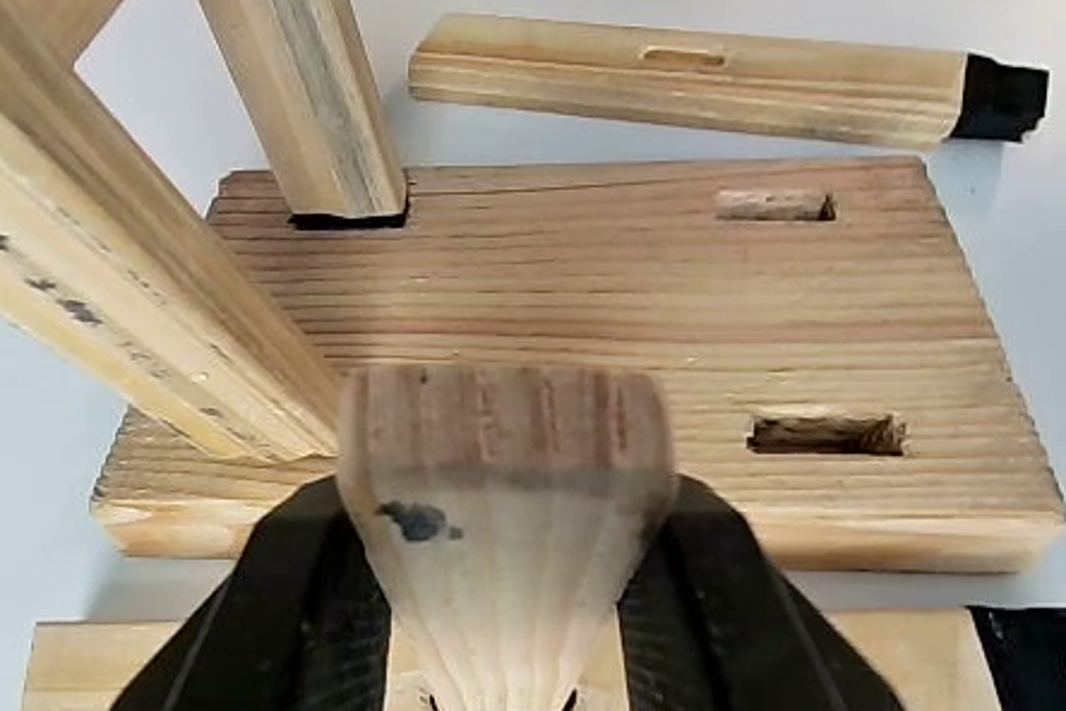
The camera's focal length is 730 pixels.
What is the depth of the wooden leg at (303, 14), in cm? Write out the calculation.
Actual size ≈ 3.3 cm
Endpoints: (220, 40), (349, 1)
Size in the image = √((349 - 220)² + (40 - 1)²) = 135 px
Distance from the camera = focal length × actual size / size in the image = 730 × 3.3 / 135 = 17.8 cm
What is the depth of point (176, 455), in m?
0.174
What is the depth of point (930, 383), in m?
0.175
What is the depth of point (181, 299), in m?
0.116
